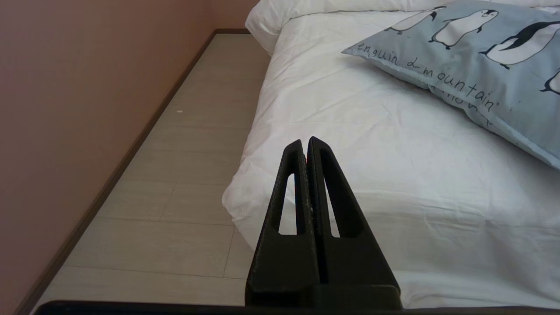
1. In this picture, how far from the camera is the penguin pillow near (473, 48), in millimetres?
Roughly 502 mm.
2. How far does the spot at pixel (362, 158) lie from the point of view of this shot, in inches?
Roughly 18.9 in.
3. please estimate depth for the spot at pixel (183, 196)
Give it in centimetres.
Roughly 117.3 cm.
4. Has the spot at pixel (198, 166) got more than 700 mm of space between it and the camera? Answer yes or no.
Yes.
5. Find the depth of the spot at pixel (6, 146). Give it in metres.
Looks like 0.776 m.
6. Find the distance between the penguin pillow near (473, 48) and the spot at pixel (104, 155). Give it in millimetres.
Somewhere around 1278 mm.
